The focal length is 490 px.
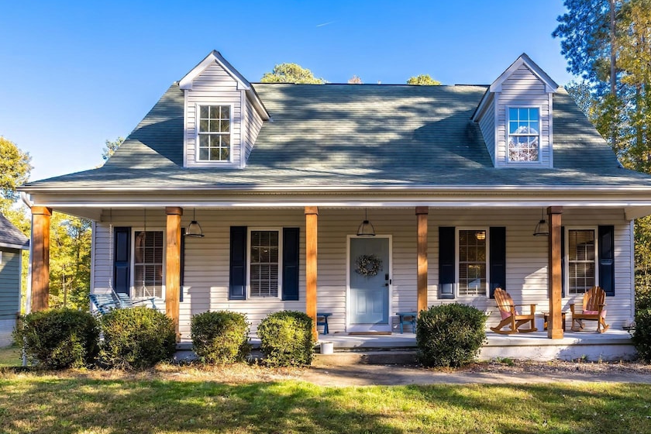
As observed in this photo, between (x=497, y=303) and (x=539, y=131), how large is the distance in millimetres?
3753

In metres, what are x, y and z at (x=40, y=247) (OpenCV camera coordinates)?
(-4.96, 0.53, 8.80)

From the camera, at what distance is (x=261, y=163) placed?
34.0 feet

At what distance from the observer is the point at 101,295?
9.54 meters

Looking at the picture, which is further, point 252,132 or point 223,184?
point 252,132

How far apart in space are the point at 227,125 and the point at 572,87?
22.5 m

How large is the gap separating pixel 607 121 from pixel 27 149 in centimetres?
3089

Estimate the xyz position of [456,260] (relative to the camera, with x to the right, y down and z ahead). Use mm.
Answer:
(2828, 928, 10372)

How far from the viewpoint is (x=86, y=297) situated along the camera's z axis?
56.6 ft

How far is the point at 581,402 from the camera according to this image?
5713 mm

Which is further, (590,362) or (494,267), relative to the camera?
(494,267)

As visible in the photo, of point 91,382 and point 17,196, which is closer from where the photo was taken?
point 91,382

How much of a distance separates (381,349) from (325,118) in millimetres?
5836

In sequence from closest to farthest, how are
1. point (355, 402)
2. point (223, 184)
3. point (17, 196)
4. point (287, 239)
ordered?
point (355, 402) < point (223, 184) < point (287, 239) < point (17, 196)

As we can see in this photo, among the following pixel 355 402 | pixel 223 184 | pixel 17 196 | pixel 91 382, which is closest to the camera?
pixel 355 402

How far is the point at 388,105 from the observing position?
1235 cm

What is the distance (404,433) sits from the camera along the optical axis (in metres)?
4.87

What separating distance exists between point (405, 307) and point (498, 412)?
199 inches

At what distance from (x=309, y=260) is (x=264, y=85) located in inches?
245

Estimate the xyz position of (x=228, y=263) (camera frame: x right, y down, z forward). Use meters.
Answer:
(-2.07, 1.00, 10.54)

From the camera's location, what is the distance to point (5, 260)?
15700 millimetres

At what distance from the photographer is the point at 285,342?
25.7 ft

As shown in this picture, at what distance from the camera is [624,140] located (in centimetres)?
1589
